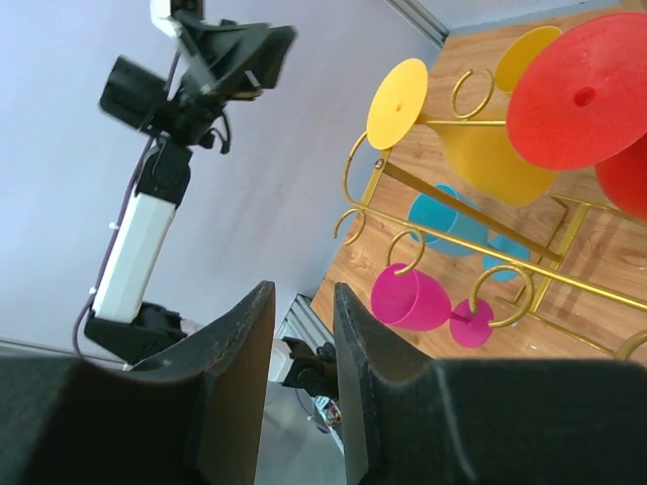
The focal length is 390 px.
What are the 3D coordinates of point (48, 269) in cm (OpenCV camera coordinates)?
(-55.0, 5.9, 78.5)

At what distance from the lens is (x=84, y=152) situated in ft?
2.437

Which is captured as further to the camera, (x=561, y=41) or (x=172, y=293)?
(x=172, y=293)

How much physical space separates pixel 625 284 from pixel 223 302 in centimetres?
79.0

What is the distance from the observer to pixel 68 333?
2.766ft

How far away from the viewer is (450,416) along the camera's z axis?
0.103 feet

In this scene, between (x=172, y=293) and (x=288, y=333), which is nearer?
(x=172, y=293)

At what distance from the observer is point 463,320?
1.906 ft

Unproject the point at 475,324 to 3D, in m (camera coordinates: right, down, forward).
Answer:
(0.227, 0.124, 0.573)

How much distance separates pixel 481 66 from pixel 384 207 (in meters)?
0.336

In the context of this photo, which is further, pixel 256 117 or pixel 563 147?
pixel 256 117

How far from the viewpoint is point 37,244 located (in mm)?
764

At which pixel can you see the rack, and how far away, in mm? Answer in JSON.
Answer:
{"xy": [473, 211], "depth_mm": 382}

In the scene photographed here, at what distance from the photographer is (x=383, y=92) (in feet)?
1.117

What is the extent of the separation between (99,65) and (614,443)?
2.842 feet

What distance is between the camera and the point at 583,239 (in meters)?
0.496

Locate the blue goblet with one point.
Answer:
(445, 222)

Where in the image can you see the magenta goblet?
(409, 298)

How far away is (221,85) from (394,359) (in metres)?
0.404

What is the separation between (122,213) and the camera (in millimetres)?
550
